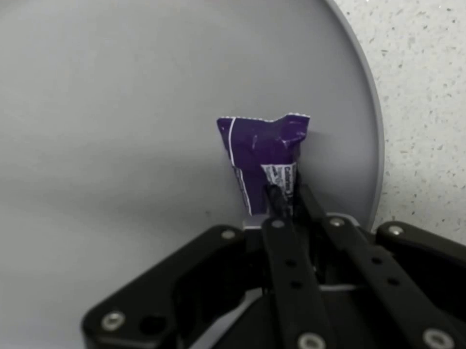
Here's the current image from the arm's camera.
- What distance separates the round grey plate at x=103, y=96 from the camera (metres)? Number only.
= 0.174
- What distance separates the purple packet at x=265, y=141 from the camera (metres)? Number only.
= 0.160
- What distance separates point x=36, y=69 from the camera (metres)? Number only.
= 0.166
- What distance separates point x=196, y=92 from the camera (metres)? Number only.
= 0.179
